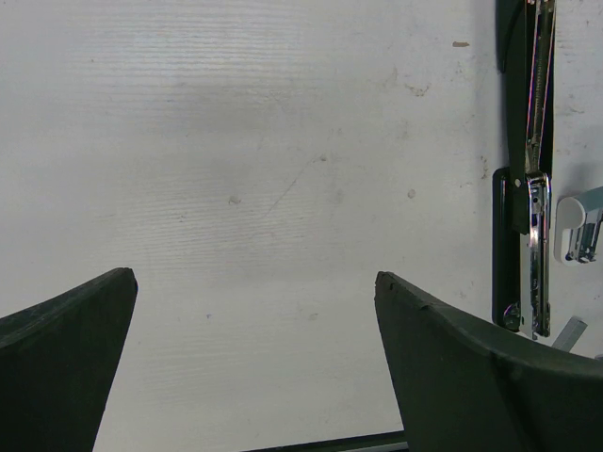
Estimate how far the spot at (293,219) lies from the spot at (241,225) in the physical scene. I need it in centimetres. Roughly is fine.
4 centimetres
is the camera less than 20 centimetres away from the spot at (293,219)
no
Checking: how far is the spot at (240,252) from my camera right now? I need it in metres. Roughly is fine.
0.31 metres
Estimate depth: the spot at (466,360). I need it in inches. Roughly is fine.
3 inches
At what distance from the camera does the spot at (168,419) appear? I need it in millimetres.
349 millimetres
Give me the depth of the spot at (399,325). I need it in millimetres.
123 millimetres
